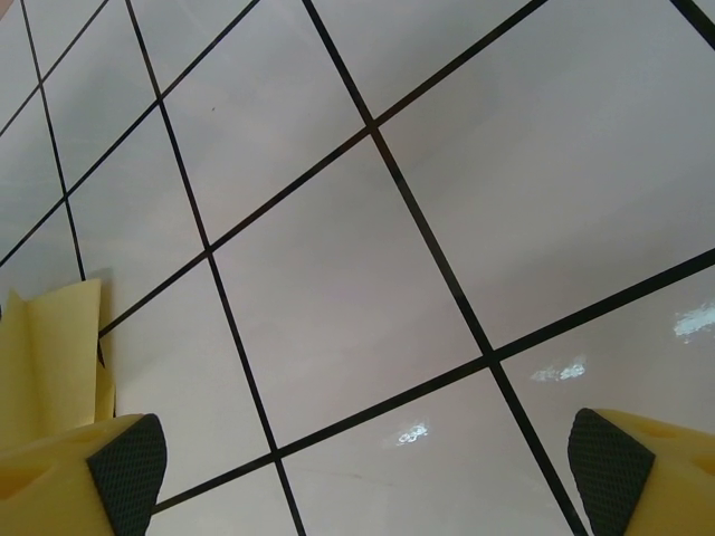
Is the paper plane at (x=50, y=352) right of the gripper or left of it?
(a) right (b) left
(b)
